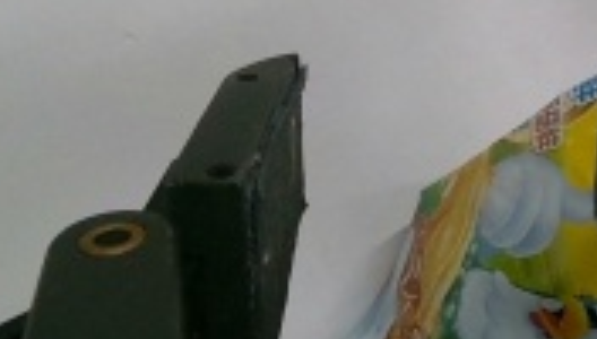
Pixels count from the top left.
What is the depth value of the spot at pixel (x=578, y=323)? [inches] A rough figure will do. 6 in
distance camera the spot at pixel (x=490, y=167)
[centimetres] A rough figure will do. 18 cm
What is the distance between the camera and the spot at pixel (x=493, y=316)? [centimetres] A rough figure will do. 16 cm
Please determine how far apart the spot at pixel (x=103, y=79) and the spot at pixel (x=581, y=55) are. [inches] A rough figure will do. 8 in
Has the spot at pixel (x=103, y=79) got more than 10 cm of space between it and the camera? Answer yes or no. yes
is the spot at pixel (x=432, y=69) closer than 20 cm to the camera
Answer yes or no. no
